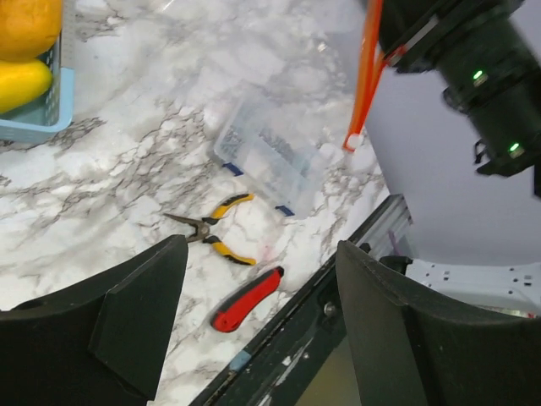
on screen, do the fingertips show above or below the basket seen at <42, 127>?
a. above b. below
b. below
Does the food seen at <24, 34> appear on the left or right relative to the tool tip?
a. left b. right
a. left
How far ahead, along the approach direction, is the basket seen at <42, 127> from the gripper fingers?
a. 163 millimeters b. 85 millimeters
a. 163 millimeters
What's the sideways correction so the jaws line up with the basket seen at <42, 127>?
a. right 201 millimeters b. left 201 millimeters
b. left 201 millimeters
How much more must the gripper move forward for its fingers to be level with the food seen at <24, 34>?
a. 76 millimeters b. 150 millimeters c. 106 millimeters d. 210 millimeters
d. 210 millimeters
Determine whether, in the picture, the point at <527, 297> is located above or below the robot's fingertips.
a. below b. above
a. below
